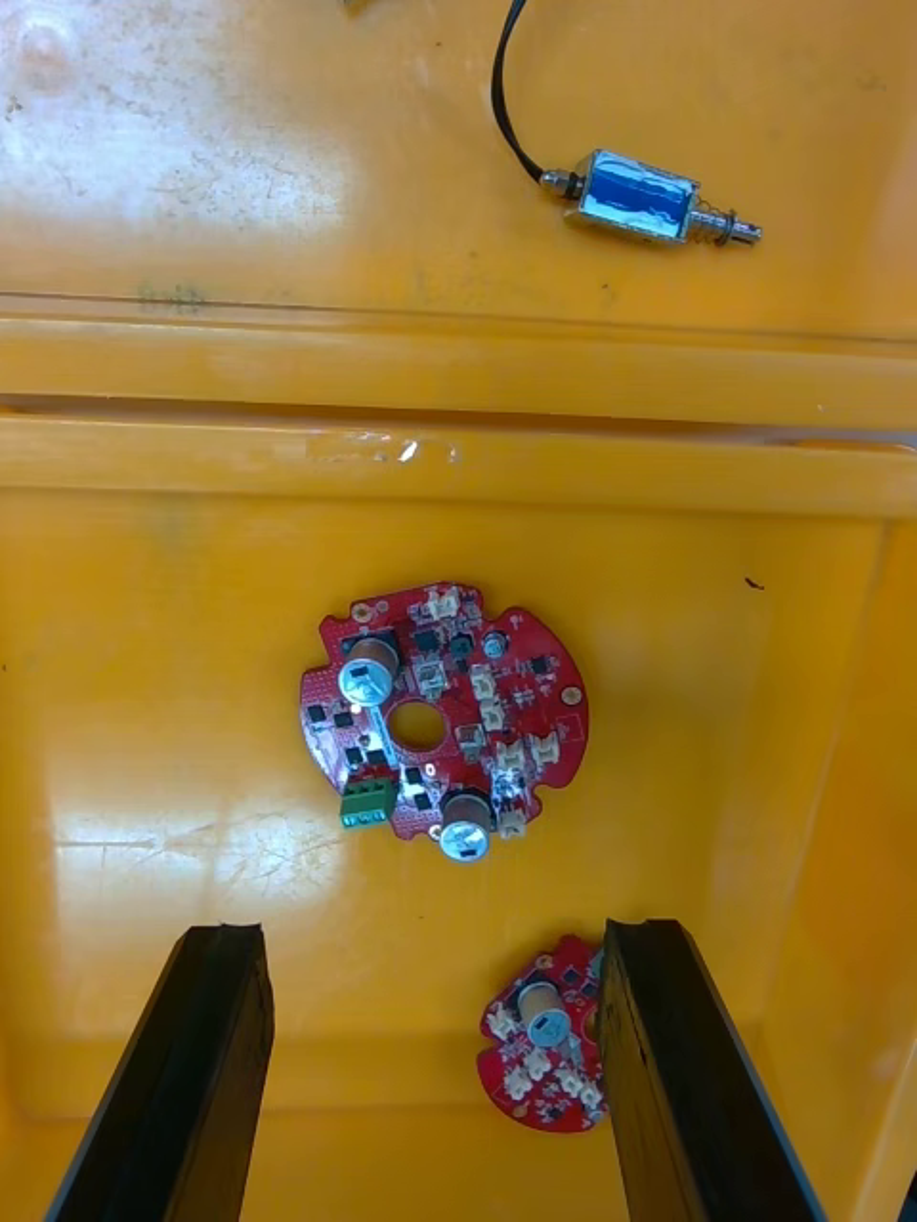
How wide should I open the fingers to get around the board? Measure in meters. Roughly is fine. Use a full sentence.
Edge to edge, the board spans 0.09 metres.

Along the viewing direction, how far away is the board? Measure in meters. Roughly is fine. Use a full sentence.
The estimated depth of the board from the camera is 0.24 metres.

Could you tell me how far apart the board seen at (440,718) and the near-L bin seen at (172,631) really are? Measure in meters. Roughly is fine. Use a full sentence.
A string stretched from the board to the near-L bin would measure 0.09 metres.

